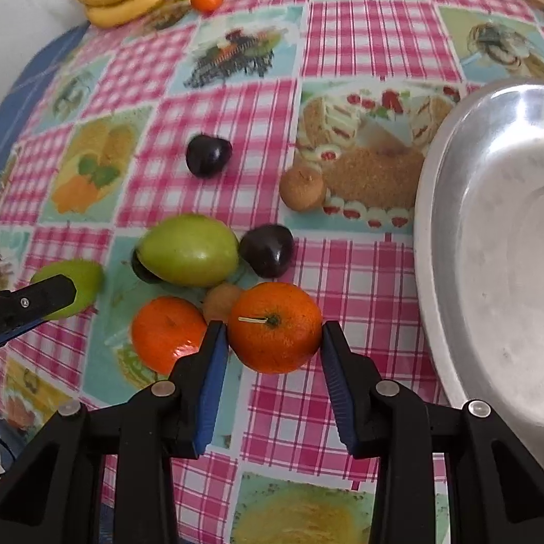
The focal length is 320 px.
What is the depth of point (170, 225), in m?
0.14
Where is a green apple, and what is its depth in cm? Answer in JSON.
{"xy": [190, 249], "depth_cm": 14.1}
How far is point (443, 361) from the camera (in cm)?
10.4
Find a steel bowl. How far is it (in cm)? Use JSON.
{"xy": [504, 246], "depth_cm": 13.7}
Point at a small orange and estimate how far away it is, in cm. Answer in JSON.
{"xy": [168, 330], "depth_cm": 14.0}
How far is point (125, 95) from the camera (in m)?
0.27
